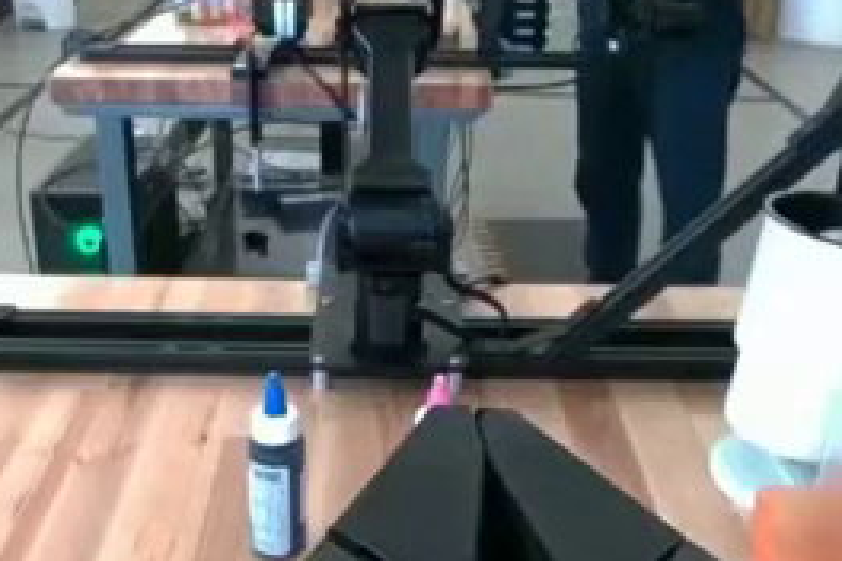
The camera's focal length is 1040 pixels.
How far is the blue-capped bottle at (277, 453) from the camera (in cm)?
62.9
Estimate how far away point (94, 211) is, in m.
2.07
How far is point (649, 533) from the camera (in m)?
0.08
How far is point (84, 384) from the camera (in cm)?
80.8
